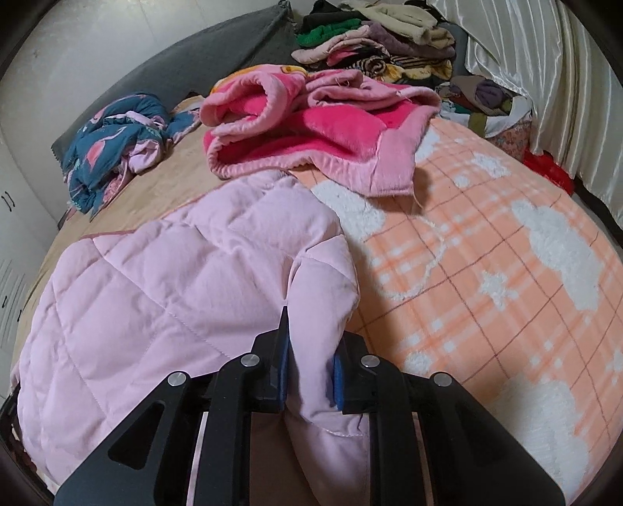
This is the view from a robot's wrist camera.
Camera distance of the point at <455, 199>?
About 22.1 centimetres
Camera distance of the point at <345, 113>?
About 27.6 centimetres
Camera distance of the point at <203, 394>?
About 6.3 centimetres
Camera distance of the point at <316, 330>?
About 9.0 centimetres
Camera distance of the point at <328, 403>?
About 7.2 centimetres
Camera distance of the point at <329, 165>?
About 30.5 centimetres
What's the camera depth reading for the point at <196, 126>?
About 88.0 centimetres
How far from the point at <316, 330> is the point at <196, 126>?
About 112.6 centimetres
